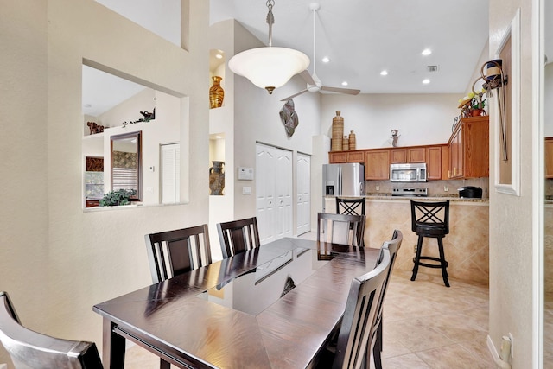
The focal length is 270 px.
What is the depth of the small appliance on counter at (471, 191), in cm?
371.5
